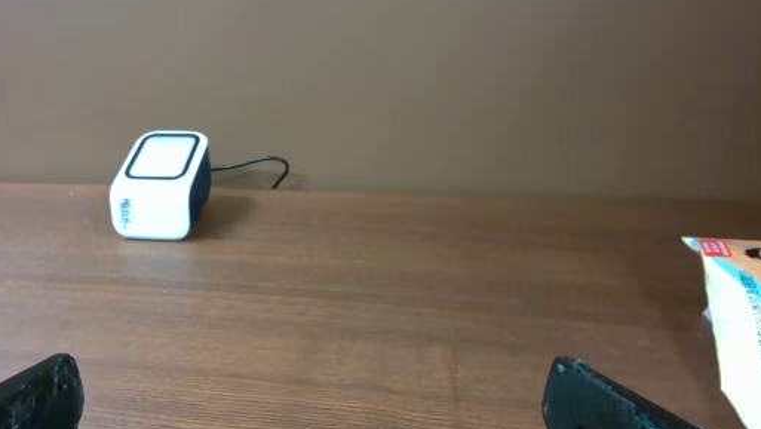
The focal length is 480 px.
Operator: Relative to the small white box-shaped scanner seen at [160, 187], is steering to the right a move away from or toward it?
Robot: Away from.
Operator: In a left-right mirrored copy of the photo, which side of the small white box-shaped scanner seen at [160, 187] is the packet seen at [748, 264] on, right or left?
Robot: Left.
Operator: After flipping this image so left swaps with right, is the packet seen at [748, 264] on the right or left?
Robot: Left.
